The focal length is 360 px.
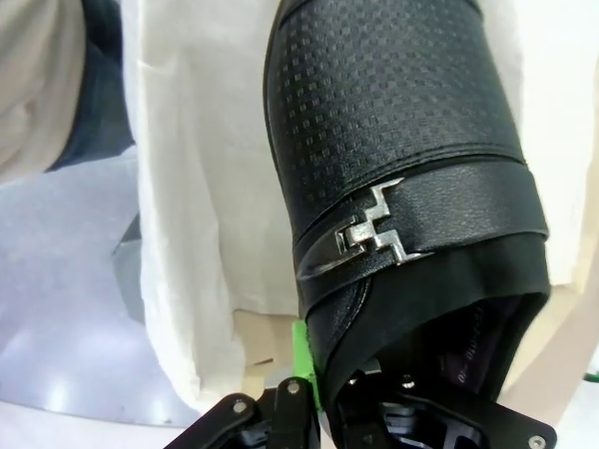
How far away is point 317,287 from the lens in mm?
105

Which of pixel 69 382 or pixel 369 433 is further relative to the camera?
pixel 69 382

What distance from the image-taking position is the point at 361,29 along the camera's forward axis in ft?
0.335

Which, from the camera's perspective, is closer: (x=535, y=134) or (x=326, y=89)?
(x=326, y=89)

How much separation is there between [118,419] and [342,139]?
1.947 metres

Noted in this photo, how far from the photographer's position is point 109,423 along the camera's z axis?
58.34 inches

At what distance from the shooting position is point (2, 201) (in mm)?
1102

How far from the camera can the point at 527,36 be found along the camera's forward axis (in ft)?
0.871

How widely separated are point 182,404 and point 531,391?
147.0 cm

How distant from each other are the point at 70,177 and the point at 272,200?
3.740ft

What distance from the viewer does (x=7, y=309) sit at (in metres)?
1.259

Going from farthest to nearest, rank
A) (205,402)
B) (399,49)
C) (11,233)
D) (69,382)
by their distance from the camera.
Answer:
(69,382), (11,233), (205,402), (399,49)

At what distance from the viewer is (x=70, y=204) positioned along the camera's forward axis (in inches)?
44.72

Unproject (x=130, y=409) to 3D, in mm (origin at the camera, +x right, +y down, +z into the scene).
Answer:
(-821, 888, 1453)

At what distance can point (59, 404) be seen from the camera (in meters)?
1.461

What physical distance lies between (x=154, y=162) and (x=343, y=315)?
12.8cm

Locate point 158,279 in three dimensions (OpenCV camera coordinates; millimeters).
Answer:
(-80, 31, 192)

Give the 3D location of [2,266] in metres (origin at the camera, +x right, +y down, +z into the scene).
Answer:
(-1.296, 0.170, 1.189)

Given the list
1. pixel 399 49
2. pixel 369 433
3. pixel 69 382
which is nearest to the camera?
pixel 369 433

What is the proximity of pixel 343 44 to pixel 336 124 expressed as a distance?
2.7cm

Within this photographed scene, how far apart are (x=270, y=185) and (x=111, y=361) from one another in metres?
1.473

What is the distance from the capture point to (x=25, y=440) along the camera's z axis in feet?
5.040

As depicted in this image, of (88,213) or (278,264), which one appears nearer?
(278,264)
